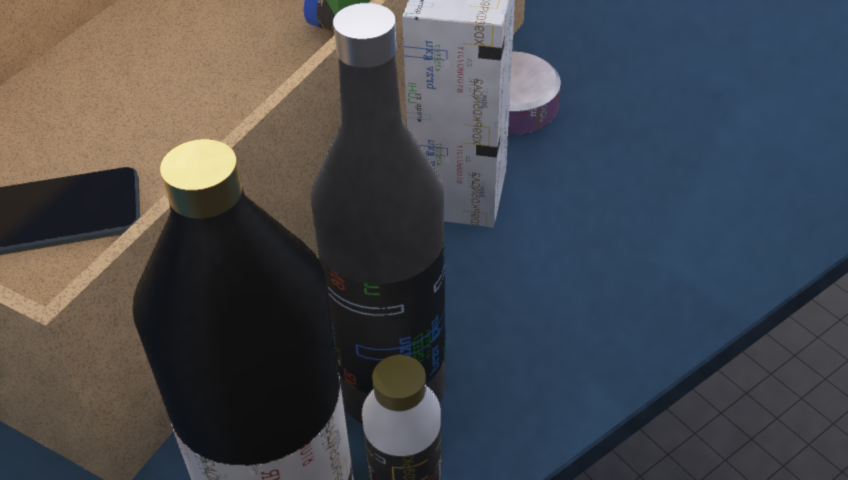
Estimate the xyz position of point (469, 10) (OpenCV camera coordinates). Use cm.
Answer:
(3.1, -15.6, 67.9)

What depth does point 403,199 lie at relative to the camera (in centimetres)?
53.6

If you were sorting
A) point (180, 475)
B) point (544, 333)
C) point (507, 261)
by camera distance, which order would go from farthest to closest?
point (507, 261) → point (544, 333) → point (180, 475)

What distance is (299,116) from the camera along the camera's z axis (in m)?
0.68

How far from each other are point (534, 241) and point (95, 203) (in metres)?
0.36

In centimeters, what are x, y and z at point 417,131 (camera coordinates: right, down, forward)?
(-0.5, -8.1, 74.8)

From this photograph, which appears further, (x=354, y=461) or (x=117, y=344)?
(x=354, y=461)

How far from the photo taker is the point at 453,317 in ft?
2.44

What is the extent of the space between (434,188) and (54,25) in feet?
1.94

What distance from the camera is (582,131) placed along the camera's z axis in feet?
2.91

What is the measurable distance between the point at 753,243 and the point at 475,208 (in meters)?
0.22

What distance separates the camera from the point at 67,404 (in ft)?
1.94

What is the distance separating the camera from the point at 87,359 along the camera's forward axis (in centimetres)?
56.7

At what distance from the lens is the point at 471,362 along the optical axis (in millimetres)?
714

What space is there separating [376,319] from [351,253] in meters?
0.06

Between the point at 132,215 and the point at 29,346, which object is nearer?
the point at 29,346

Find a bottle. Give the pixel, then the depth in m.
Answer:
[402, 423], 0.569 m

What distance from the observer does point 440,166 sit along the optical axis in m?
0.77
